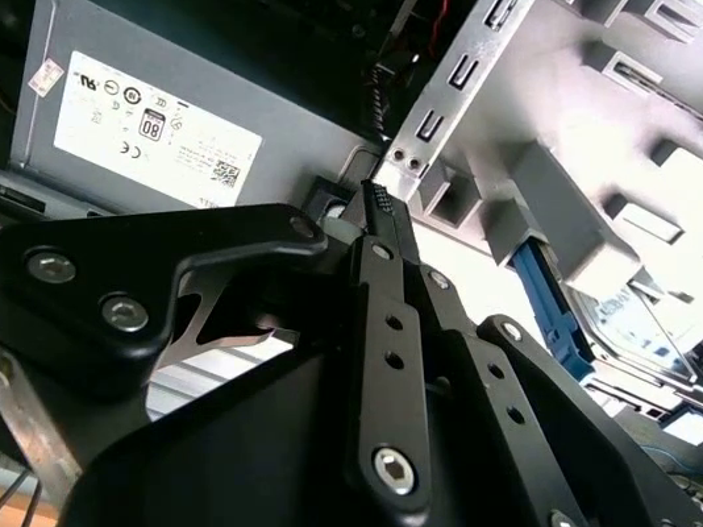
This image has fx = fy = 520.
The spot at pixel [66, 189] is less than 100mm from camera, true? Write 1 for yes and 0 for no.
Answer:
0
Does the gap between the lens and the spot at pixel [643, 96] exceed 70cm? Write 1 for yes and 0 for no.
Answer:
0
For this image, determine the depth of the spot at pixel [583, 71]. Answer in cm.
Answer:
33.7cm.
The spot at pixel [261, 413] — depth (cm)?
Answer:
7.3cm.
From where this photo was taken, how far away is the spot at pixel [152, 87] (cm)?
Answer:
19.7cm.
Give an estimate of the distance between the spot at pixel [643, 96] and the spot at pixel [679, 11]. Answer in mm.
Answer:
59mm.
